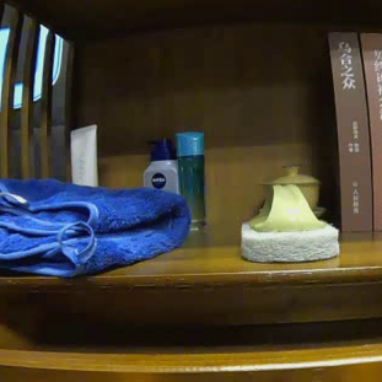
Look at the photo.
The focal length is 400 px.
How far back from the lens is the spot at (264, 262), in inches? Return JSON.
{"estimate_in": 10.9}

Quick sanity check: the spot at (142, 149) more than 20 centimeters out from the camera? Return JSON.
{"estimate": true}

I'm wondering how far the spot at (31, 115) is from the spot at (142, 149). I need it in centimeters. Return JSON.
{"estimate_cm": 18.9}

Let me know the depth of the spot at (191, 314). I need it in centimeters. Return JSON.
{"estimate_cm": 39.6}

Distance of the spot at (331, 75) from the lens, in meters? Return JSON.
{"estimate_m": 0.426}

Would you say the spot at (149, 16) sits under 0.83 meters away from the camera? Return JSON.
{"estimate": true}

